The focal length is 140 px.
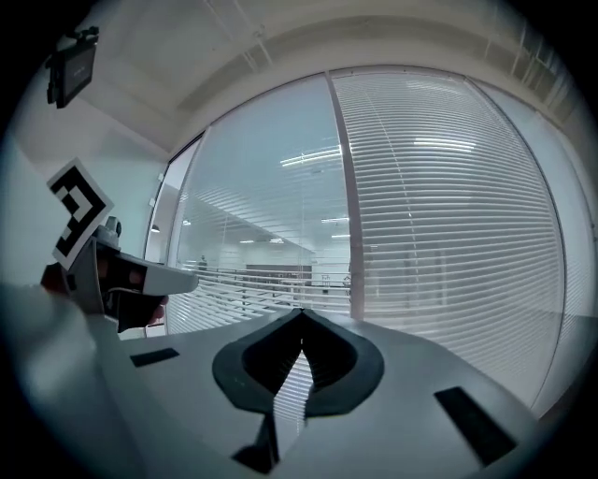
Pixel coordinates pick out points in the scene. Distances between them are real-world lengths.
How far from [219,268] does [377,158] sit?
73.7 centimetres

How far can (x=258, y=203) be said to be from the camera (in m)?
0.542

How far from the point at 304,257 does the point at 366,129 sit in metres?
0.545

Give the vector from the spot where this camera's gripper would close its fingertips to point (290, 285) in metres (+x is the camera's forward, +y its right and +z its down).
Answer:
(0.319, -0.024, 0.096)

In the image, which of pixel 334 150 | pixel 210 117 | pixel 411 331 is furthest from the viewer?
pixel 210 117

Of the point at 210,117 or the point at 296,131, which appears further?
the point at 210,117

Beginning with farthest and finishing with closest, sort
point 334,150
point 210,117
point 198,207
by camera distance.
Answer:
point 210,117 → point 198,207 → point 334,150

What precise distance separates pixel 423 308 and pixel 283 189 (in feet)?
1.932

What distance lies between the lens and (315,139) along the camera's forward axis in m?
0.515

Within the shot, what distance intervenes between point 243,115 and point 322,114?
2.175 feet

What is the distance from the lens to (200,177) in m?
0.773

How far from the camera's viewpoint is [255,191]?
56.3 cm

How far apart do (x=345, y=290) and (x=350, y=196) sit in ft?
0.885

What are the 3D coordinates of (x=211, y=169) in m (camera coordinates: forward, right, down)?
(0.740, -0.547, -0.420)

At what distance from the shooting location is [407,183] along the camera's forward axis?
36.0 centimetres

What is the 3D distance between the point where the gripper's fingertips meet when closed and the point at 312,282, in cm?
31.1

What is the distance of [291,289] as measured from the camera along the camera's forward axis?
1.382ft

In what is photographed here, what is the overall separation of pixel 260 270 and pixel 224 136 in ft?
3.222

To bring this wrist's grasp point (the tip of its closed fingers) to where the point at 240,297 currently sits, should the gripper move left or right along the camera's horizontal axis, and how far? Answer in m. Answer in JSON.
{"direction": "left", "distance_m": 0.214}

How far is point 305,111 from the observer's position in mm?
583

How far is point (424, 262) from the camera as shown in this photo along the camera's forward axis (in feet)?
1.008

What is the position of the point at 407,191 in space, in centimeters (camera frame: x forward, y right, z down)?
(35.7, 32.7, -14.1)

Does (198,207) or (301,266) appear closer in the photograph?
(301,266)

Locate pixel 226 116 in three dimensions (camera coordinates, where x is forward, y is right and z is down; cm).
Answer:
(91.9, -63.9, -105.4)

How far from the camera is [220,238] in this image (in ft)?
1.896

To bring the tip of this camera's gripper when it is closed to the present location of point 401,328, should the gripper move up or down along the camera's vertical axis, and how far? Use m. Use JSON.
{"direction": "down", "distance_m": 0.189}
